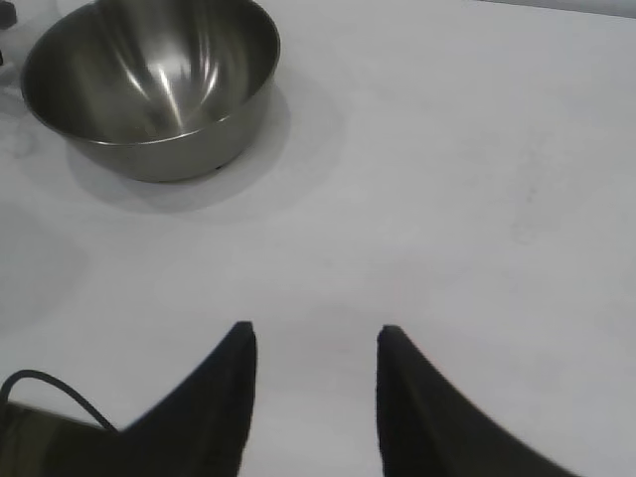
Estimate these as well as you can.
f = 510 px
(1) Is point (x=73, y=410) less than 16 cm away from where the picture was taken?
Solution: no
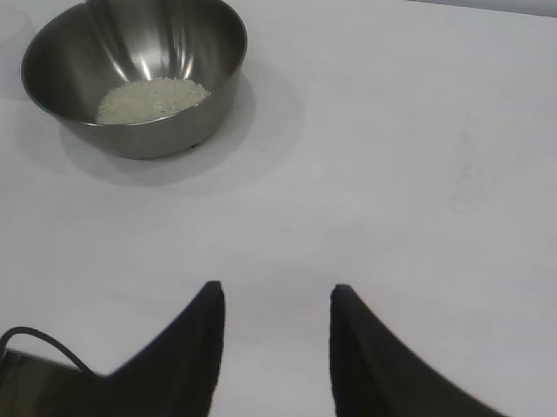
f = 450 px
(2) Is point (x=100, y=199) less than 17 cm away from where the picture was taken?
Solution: no
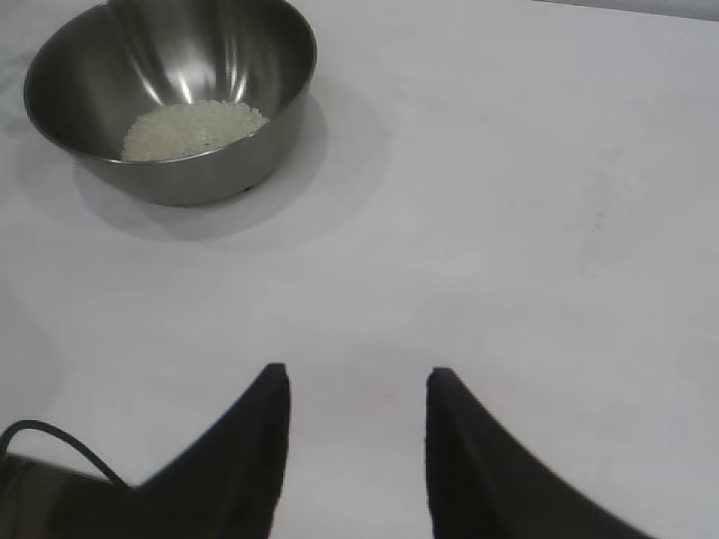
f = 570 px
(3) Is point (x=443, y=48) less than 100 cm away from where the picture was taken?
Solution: yes
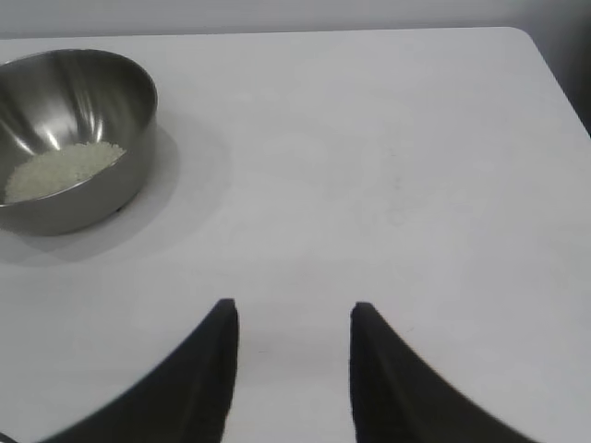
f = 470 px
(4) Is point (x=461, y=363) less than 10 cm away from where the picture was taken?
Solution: no
